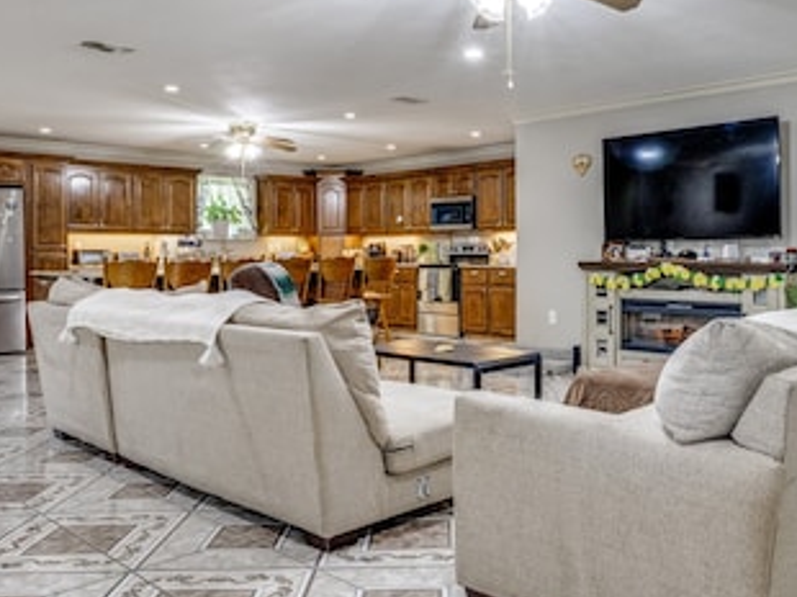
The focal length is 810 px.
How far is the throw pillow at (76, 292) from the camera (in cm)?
426.6
